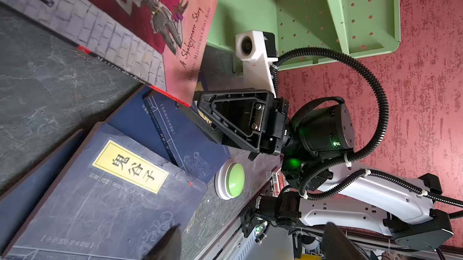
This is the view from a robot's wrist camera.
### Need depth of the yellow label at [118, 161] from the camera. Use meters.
0.240 meters, roughly.

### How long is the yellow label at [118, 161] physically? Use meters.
0.088 meters, roughly.

